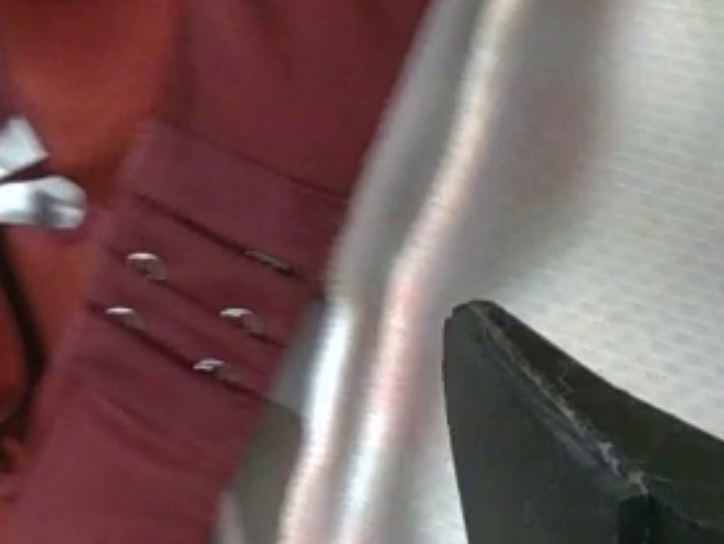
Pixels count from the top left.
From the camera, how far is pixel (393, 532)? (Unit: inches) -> 8.6
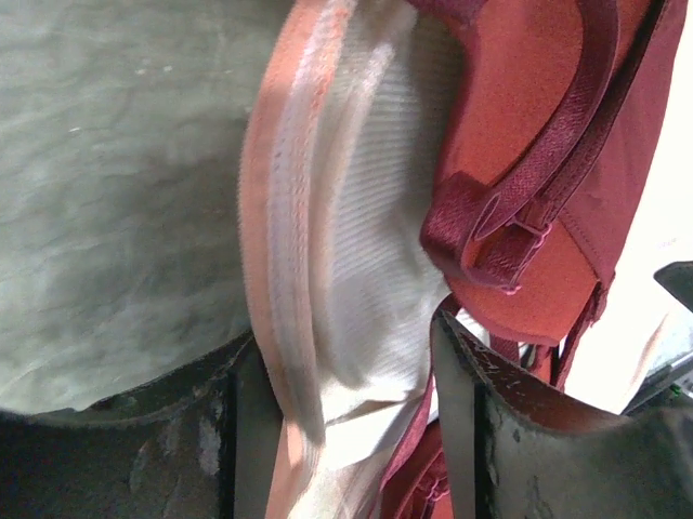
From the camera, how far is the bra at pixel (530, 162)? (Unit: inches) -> 5.0
